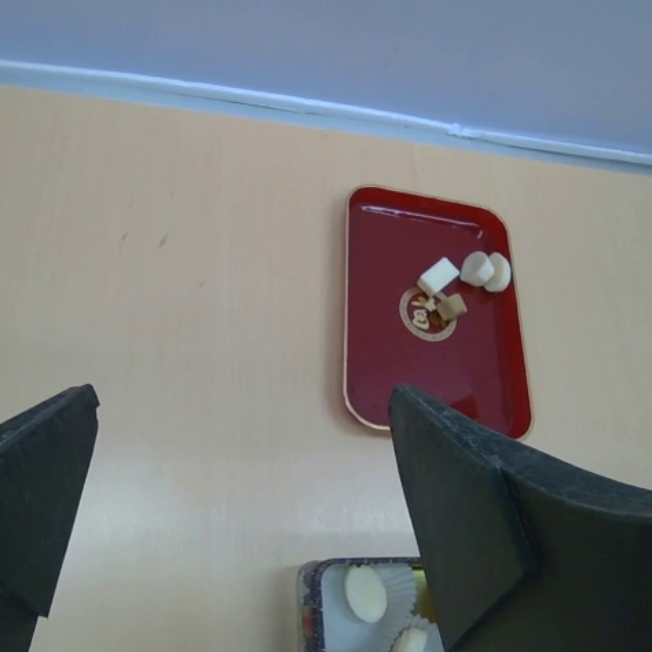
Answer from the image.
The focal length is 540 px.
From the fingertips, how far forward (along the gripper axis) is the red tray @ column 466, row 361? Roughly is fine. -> 8 in
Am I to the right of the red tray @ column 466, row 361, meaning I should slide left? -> no
